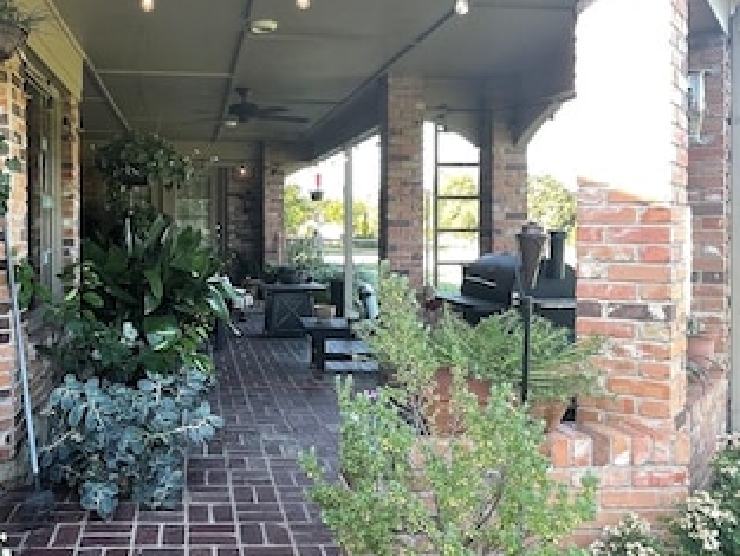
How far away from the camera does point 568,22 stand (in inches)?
193

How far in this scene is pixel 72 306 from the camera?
329cm

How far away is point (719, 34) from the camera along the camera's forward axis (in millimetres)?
4040

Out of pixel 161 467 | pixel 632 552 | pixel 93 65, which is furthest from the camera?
pixel 93 65

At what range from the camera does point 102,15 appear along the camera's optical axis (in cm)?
395

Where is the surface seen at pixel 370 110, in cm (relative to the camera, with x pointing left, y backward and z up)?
(5, -722, 181)

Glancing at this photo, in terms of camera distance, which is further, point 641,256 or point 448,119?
point 448,119

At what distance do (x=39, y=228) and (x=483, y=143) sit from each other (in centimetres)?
465

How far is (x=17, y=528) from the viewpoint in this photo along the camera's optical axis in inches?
105

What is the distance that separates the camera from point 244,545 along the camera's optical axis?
8.93 ft

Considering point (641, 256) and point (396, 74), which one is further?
point (396, 74)

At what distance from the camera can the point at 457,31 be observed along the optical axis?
16.3ft

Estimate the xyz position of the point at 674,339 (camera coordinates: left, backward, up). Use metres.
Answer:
(-1.04, -2.65, -0.21)

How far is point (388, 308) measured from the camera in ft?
7.71

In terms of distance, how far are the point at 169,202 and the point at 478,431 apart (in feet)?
30.7

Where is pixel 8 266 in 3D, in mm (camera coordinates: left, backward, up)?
(1670, -2822, 50)

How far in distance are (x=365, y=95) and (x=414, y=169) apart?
1337 millimetres

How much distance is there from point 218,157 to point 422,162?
5947 mm

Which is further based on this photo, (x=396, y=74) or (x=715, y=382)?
(x=396, y=74)

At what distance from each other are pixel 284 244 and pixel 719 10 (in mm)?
8554

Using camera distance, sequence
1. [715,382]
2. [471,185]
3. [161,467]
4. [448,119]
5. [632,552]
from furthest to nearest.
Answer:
[471,185], [448,119], [715,382], [161,467], [632,552]

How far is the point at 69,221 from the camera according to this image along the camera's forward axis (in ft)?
15.7

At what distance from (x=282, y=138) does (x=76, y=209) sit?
6.02 m
